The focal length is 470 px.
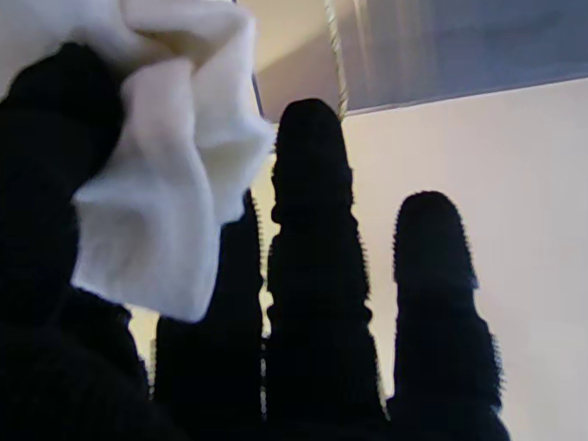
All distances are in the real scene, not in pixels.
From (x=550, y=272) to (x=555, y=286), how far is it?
18 millimetres

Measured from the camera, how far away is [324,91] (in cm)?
45.7

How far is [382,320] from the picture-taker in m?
0.551

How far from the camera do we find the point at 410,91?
0.465 metres

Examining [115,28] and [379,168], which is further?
[379,168]

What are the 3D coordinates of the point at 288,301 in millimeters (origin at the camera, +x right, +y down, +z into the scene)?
(-2, 21, 125)

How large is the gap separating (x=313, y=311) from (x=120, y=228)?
0.178 feet

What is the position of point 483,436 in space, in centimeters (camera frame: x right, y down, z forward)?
(4.1, 4.8, 11.7)

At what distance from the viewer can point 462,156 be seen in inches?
19.50

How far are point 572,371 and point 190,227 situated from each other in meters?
0.609

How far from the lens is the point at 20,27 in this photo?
9.3 centimetres

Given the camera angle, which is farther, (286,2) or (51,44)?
(286,2)

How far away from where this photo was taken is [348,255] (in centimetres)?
12.5

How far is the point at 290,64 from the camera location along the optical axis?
446mm

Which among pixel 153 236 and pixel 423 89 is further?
pixel 423 89

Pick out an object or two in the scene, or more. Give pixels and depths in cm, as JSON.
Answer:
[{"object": "sock", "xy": [130, 121], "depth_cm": 9.3}]

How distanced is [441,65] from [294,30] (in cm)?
13.8

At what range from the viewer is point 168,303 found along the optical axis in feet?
0.341
